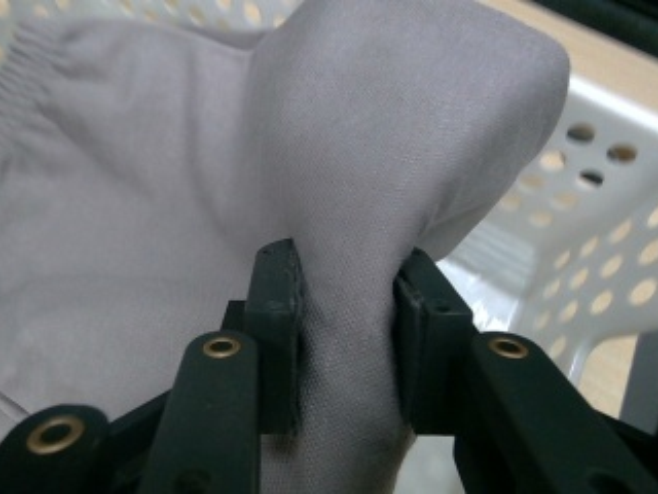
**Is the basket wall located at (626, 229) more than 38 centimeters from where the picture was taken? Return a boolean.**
false

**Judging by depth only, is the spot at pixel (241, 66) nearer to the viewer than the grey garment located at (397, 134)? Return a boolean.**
false

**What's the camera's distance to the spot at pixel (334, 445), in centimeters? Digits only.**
7.9

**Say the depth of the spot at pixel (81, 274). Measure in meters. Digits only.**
0.163

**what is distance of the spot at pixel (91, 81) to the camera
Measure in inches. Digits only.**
6.8

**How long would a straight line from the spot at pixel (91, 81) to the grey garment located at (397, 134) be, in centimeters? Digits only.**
14.6

